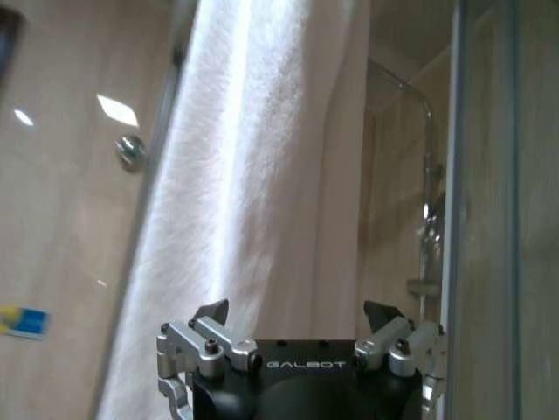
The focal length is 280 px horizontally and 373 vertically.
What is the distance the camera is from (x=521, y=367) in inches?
23.96

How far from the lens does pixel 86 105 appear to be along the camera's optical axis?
98.8 cm

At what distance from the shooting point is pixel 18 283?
851mm

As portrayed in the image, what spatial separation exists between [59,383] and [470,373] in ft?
3.748

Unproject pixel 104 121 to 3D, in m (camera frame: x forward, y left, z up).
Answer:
(0.997, 0.622, 0.242)

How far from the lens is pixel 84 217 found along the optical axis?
93.0 cm

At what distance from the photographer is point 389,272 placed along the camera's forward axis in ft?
3.340

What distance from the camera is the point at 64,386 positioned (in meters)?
0.845

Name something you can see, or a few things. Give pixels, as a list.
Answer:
- hanging white towel [253, 175]

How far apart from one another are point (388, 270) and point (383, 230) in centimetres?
11.5

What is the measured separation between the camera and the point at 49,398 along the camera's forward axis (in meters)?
0.831

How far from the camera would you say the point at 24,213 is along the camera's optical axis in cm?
88.4

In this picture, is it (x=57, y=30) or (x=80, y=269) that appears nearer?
(x=80, y=269)

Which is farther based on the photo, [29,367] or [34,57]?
[34,57]

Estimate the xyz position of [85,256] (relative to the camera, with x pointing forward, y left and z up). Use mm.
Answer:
(912, 632, -105)

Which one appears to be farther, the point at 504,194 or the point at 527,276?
the point at 504,194

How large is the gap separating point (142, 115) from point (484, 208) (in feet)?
3.678

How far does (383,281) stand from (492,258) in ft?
1.197
